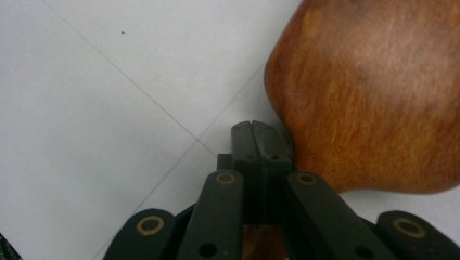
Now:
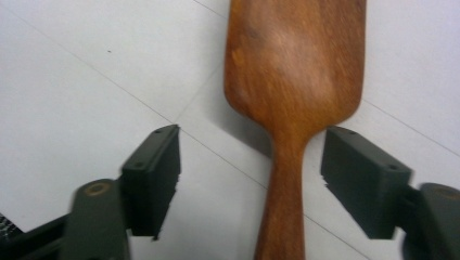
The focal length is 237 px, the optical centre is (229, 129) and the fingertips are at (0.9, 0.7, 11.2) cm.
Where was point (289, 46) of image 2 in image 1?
[401, 40]
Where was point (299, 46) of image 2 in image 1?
[420, 47]
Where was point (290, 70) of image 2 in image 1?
[378, 79]
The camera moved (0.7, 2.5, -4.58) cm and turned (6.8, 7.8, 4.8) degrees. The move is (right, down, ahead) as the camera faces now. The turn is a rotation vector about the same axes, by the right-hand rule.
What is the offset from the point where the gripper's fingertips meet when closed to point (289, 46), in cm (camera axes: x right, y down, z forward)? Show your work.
Same point in image 1: (401, 40)
Lens distortion: small
With the camera's turn undone = (401, 40) rotated by (-6.8, -7.8, -4.8) degrees = (345, 65)
Parallax in x = 345 - 289 = 56 px
Pixels from centre = 345 - 229 = 116 px
Depth = (focal length * move right - pixels from centre * move ahead) / parallax = (237 * 0.7 - 116 * (-4.58)) / 56 = (165.9 - (-531.28)) / 56 = 697.18 / 56 = 12.4 cm
Right of the camera = (x - centre x) * depth / focal length = (289 - 229) * 12.4 / 237 = 3.1 cm
Down from the camera = (y - centre y) * depth / focal length = (46 - 129) * 12.4 / 237 = -4.3 cm
Offset = (right, down, depth) - fingertips = (3.1, -4.3, 12.4) - (0.9, 0.7, 11.2) = (2.2, -5.0, 1.2) cm
Between the fingers? no
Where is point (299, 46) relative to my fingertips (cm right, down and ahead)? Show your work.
Same point in image 1: (420, 47)
Lens distortion: small
With the camera's turn undone = (420, 47) rotated by (-6.8, -7.8, -4.8) degrees = (361, 71)
Parallax in x = 361 - 299 = 62 px
Pixels from centre = 361 - 229 = 132 px
Depth = (focal length * move right - pixels from centre * move ahead) / parallax = (237 * 0.7 - 132 * (-4.58)) / 62 = (165.9 - (-604.56)) / 62 = 770.46 / 62 = 12.4 cm
Right of the camera = (x - centre x) * depth / focal length = (299 - 229) * 12.4 / 237 = 3.7 cm
Down from the camera = (y - centre y) * depth / focal length = (46 - 129) * 12.4 / 237 = -4.3 cm
Offset = (right, down, depth) - fingertips = (3.7, -4.3, 12.4) - (0.9, 0.7, 11.2) = (2.8, -5.0, 1.2) cm
Between the fingers? no
